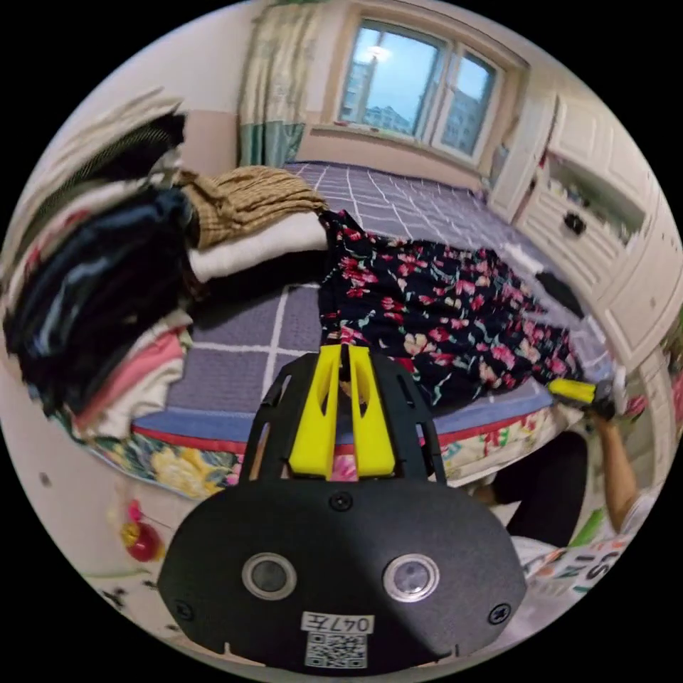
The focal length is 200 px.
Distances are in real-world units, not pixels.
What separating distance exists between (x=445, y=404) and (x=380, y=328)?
0.508ft

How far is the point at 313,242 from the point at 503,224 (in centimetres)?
173.7

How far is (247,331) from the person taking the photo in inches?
11.32

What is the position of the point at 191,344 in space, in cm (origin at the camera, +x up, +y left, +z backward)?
(0.3, 23.5, -25.6)

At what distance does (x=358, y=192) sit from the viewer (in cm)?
83.8

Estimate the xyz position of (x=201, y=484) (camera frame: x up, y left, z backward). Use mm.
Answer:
(-173, 180, -177)

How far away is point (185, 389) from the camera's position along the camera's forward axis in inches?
8.59

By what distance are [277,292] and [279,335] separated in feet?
0.325

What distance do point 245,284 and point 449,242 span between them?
2.426 feet

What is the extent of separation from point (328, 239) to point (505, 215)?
1.801m

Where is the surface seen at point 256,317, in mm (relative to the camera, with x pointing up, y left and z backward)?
(47, 143, -306)

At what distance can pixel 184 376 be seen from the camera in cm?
22.8

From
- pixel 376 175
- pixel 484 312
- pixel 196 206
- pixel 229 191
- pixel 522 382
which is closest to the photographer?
pixel 196 206

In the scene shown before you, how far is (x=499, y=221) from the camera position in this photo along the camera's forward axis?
1142 millimetres

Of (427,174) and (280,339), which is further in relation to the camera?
(427,174)

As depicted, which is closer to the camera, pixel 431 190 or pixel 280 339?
pixel 280 339

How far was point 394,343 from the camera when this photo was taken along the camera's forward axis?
1.026 ft

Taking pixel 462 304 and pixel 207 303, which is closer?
pixel 207 303

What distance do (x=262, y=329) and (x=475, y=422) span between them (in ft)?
1.177

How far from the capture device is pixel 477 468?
0.248 m

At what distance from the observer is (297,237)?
11.16 inches

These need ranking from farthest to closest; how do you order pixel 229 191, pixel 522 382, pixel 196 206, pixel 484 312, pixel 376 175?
pixel 376 175 > pixel 484 312 > pixel 522 382 > pixel 229 191 > pixel 196 206

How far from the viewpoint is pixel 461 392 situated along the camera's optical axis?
26.9cm
